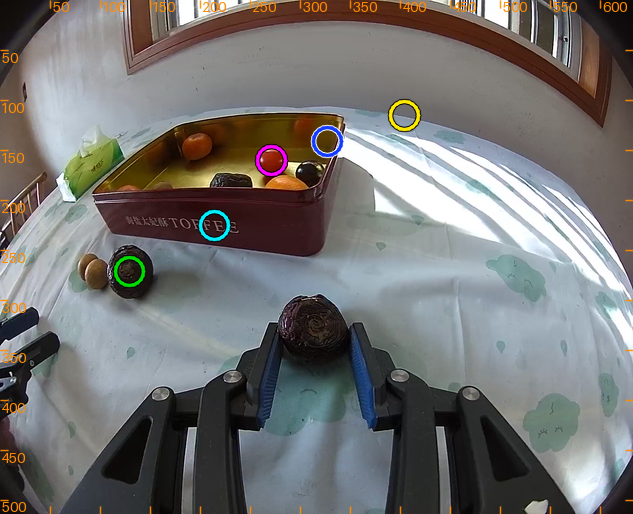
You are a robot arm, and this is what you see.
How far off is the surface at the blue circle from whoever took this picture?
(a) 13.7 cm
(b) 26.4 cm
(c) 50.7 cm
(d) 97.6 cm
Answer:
b
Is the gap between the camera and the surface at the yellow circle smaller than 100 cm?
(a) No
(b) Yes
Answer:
b
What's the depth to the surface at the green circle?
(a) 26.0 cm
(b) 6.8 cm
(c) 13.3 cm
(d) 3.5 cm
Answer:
c
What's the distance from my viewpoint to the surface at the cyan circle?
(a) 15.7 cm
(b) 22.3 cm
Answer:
a
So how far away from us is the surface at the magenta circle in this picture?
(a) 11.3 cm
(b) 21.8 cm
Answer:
b
